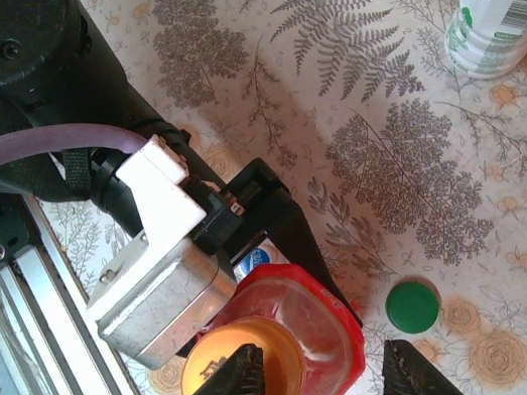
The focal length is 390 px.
Question: Quick one: fingertip distance to the red bottle at (x=330, y=328) (inches)? Round it.
Answer: 2 inches

